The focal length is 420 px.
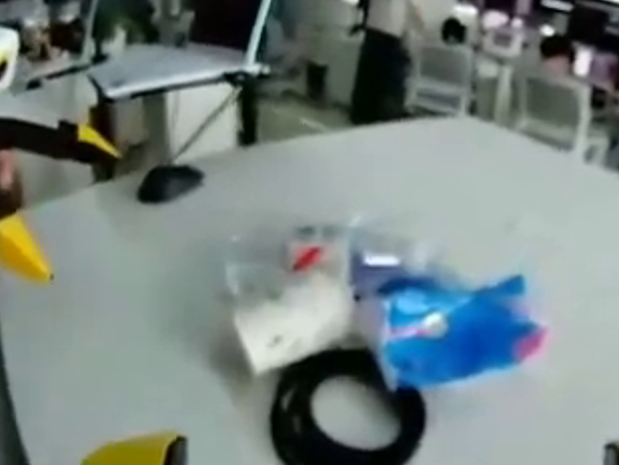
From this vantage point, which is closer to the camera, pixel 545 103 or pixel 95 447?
pixel 95 447

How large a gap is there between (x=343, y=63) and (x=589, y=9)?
2551 mm

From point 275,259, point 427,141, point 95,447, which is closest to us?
point 95,447

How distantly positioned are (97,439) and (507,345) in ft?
0.987

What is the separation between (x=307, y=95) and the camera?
464.2 centimetres

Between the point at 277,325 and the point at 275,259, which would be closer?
the point at 277,325

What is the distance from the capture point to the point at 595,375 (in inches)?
11.51

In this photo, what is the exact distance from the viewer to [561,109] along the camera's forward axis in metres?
2.074

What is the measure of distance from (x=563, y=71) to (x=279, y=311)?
8.702 feet

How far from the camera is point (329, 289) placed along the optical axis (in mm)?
294

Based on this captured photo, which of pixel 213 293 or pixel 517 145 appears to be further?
pixel 517 145

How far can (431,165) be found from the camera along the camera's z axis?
724 mm

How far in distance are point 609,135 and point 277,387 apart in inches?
115.65

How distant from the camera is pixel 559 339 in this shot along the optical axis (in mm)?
337

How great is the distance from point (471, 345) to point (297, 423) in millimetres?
135

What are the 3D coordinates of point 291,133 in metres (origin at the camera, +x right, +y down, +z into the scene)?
(-0.165, -0.824, 3.490)

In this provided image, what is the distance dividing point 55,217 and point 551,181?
2.762ft

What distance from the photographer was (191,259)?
43.4 centimetres

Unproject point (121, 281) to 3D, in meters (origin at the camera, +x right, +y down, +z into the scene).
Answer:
(-0.191, 0.046, 0.396)

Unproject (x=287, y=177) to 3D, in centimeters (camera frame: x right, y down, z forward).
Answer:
(-3.4, -8.3, 63.7)

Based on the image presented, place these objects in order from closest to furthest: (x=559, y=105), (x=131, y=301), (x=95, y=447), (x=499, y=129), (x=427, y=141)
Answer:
1. (x=95, y=447)
2. (x=131, y=301)
3. (x=427, y=141)
4. (x=499, y=129)
5. (x=559, y=105)

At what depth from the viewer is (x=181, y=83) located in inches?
24.28

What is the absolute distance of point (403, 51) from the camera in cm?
327.0
